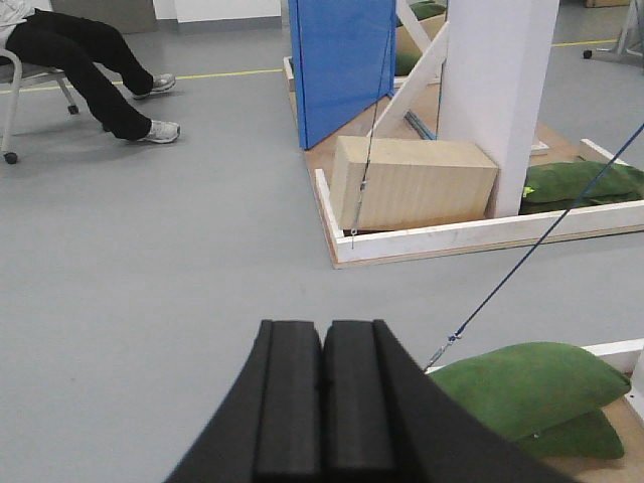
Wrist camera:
camera distance: the pale wooden block seen at (x=413, y=181) less than the spot at pixel (x=67, y=123)?
A. Yes
B. No
-> A
quick q: the blue door seen at (x=341, y=70) under 3m from the cam?
A. Yes
B. No
-> A
Looking at this photo, what's the depth of the white post seen at (x=498, y=101)?
A. 2.8m
B. 9.6m
C. 1.5m
D. 5.2m
-> C
Quick one: depth of the spot at pixel (x=305, y=42)?
A. 1.4m
B. 2.0m
-> B
which is deeper the white-framed platform seen at (x=483, y=243) or the spot at pixel (x=443, y=121)
A. the white-framed platform seen at (x=483, y=243)
B. the spot at pixel (x=443, y=121)
-> B
